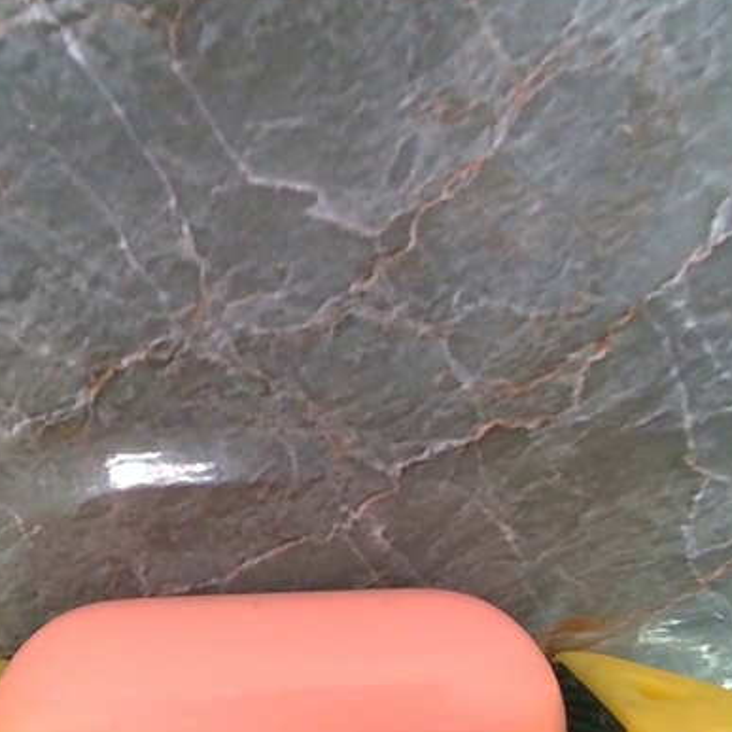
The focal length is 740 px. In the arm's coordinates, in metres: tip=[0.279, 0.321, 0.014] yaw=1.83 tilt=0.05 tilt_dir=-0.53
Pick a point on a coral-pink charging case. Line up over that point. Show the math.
Coral-pink charging case: at (277, 715)
Going straight down, the gripper lands at: (282, 684)
Offset right in the picture ≈ 0.000 m
Offset up in the picture ≈ 0.017 m (as if seen from straight overhead; perspective puts the point's pixel below the landing spot)
Picture right, in the arm's axes = (cos(yaw), sin(yaw)) = (cos(1.83), sin(1.83)) = (-0.256, 0.967)
Picture up, in the arm's axes = (-sin(yaw), cos(yaw)) = (-0.967, -0.256)
Move = offset right · picture right + offset up · picture up = 0.000 · (-0.256, 0.967) + 0.017 · (-0.967, -0.256) = (-0.016, -0.004) m
New position = tip + move = (0.279, 0.321) + (-0.016, -0.004) = (0.263, 0.317) m
Length of the move = √((-0.016)² + (-0.004)²) = 0.016 m
Already lined up (within 0.02 m)? 0.016 < 0.02, so yes
